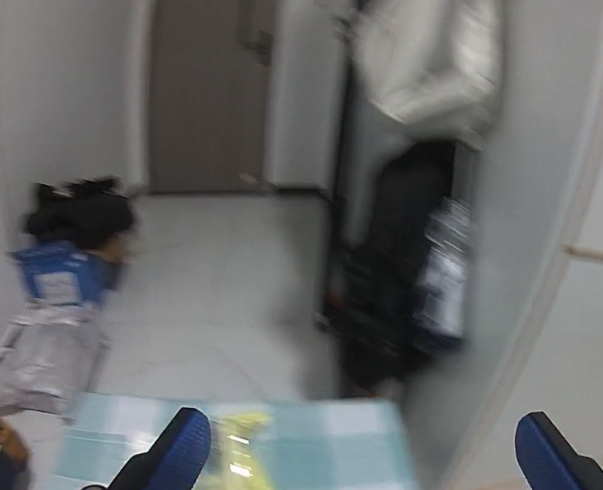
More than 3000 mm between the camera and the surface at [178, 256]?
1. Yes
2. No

2

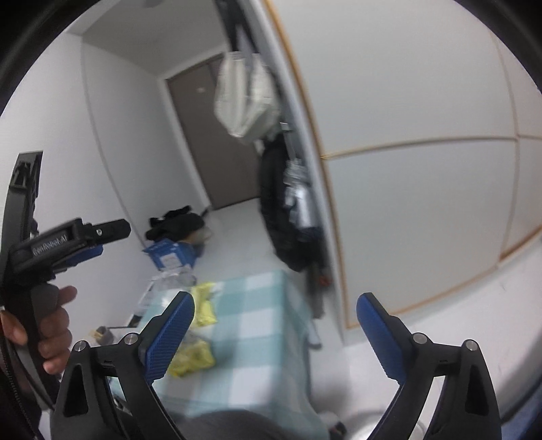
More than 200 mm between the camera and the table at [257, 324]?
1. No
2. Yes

2

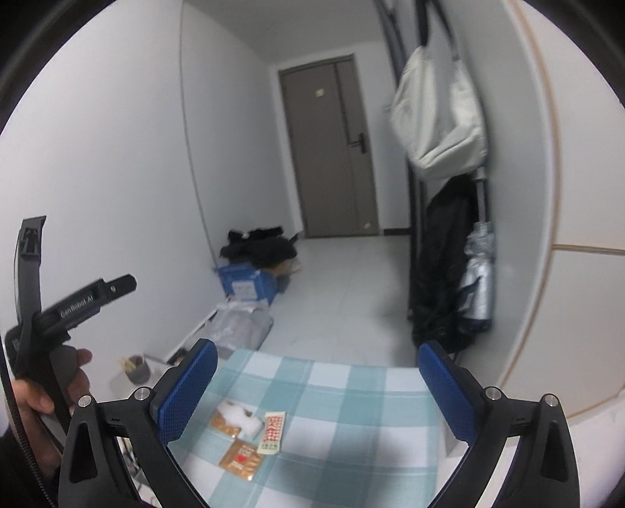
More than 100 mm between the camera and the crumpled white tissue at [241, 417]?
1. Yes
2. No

1

